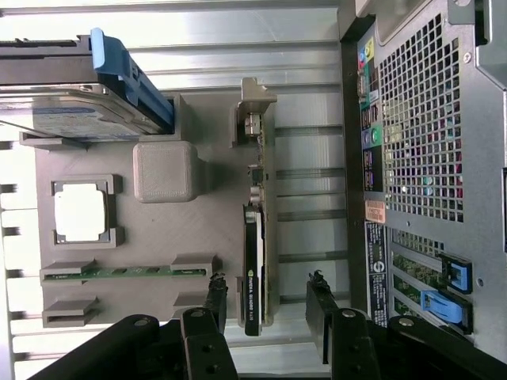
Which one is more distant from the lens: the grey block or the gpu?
the gpu
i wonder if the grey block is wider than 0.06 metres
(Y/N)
N
